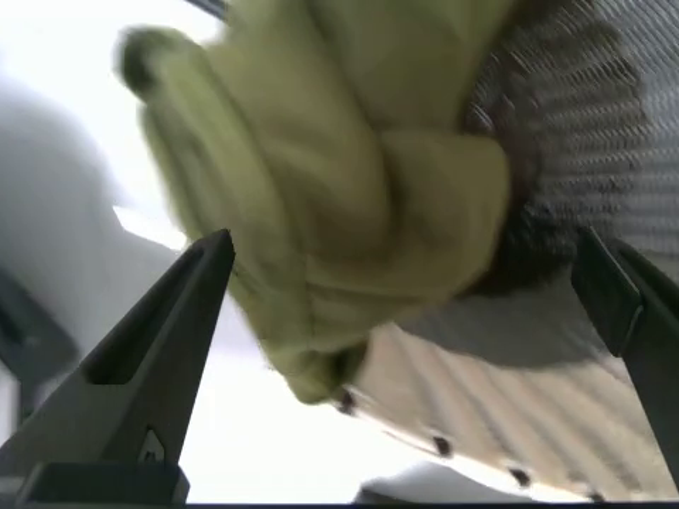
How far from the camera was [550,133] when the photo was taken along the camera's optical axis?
0.603m

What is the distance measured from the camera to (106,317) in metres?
0.567

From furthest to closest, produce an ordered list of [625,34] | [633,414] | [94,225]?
[94,225] → [625,34] → [633,414]

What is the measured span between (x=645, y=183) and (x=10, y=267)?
72.2 cm

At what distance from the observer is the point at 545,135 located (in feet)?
2.000

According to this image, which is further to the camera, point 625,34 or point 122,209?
point 122,209

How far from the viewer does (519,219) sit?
23.84 inches

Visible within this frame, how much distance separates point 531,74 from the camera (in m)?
0.573

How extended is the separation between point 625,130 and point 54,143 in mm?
653

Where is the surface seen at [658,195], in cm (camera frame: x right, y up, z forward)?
(34.6, 6.4, 47.0)

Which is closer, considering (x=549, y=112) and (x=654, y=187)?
(x=654, y=187)

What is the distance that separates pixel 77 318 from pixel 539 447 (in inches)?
20.95

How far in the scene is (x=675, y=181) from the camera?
18.11 inches

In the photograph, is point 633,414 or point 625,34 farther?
point 625,34

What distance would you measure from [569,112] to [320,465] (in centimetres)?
60.5

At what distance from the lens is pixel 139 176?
541 millimetres

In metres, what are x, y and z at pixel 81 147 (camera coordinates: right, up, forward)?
(-0.283, 0.118, 0.521)

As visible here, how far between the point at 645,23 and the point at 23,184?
2.180ft

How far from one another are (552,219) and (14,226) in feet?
2.071

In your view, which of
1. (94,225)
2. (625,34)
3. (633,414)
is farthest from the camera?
(94,225)

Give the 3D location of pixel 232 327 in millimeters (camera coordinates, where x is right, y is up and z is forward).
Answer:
(-136, -93, 601)

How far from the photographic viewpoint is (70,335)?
22.08 inches

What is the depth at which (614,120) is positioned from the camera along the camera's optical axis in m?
0.531
